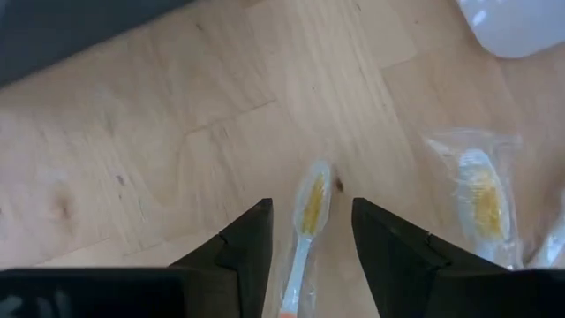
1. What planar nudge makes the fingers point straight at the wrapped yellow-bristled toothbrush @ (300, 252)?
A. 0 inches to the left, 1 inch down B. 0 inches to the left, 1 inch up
A
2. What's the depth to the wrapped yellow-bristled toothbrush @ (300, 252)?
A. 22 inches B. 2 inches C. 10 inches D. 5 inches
D
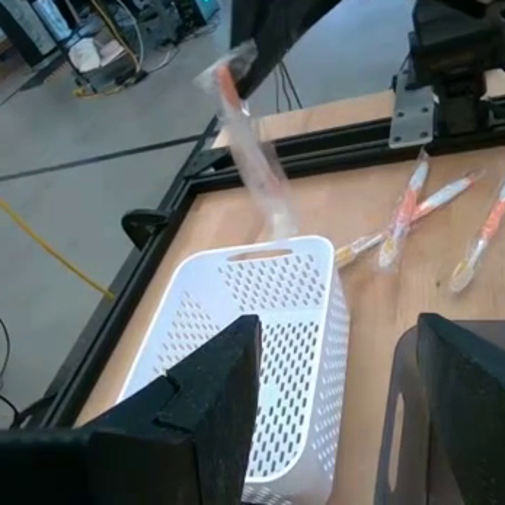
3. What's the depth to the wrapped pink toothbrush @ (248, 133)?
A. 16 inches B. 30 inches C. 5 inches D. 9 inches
D
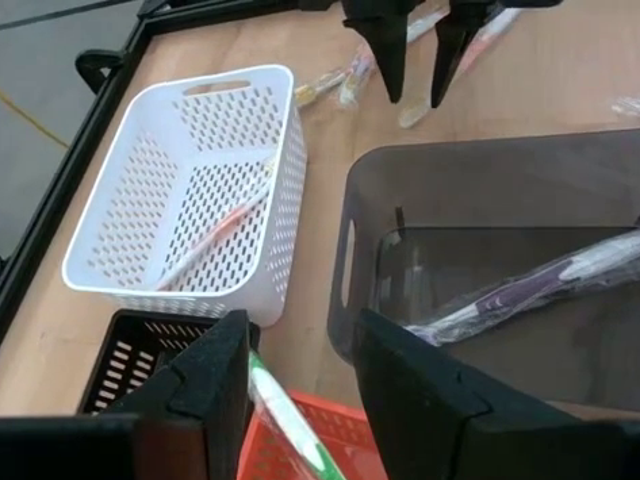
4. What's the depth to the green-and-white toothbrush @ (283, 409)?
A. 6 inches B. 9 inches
B
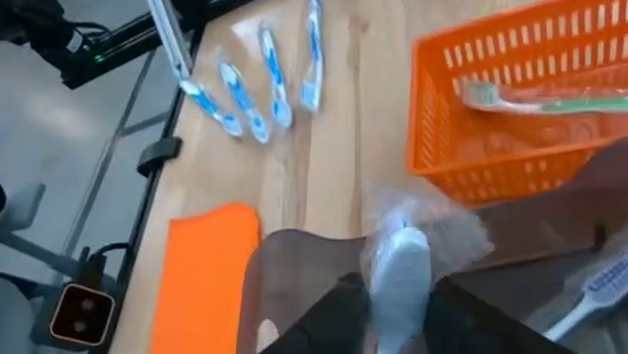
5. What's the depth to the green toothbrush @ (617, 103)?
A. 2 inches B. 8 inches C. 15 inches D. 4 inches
B
